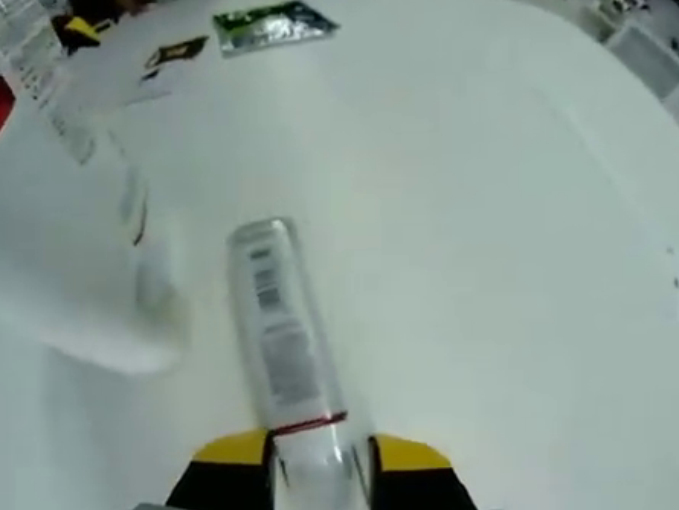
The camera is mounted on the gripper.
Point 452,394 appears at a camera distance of 13 cm.
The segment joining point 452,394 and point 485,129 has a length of 19 cm.
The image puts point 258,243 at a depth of 16 cm.
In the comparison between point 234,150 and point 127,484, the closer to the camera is point 127,484.
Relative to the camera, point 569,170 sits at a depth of 20 cm.
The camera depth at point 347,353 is 14 cm.
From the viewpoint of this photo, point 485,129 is 21 cm away.
